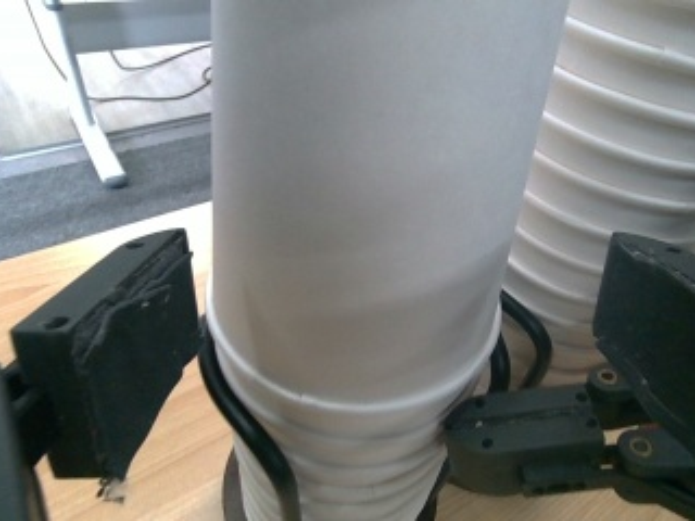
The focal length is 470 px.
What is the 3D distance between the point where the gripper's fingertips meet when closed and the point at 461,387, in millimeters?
39

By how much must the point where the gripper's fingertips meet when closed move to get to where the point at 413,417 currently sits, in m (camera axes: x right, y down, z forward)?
(0.003, 0.039, 0.011)

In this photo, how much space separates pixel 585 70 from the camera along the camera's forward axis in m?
0.13

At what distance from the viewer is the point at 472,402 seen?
0.13 meters

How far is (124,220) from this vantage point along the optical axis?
4.365 ft

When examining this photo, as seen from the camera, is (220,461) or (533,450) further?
(220,461)

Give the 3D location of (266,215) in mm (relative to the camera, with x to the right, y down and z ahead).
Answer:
(-16, -9, 94)

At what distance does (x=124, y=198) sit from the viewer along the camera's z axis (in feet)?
4.58

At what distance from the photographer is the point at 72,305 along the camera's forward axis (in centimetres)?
6.7

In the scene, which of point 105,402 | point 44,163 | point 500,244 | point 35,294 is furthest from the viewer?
point 44,163

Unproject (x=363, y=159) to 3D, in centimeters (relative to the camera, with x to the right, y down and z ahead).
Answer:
(0.3, -1.7, 8.2)

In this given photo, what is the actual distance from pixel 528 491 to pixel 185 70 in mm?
2257

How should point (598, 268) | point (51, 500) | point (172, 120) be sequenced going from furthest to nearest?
1. point (172, 120)
2. point (51, 500)
3. point (598, 268)

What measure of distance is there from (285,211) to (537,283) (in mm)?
112

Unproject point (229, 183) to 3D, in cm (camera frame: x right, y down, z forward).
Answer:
(-2.5, -1.6, 9.9)

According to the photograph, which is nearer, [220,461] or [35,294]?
[220,461]

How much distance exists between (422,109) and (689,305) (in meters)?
0.05

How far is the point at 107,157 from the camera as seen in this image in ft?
4.79

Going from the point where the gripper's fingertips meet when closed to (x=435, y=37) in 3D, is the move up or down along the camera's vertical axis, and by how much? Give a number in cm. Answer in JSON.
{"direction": "up", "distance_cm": 3.6}

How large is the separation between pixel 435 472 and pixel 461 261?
10.0 centimetres

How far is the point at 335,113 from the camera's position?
78mm

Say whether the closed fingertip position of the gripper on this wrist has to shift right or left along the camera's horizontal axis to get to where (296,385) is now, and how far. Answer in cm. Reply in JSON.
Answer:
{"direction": "left", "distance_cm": 2.7}

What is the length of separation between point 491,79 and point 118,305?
0.07m

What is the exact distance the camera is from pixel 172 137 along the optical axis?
1.66m

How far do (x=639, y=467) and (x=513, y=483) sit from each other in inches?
1.26

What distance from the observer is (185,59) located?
2146 mm

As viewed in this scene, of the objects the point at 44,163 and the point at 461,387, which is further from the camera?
the point at 44,163
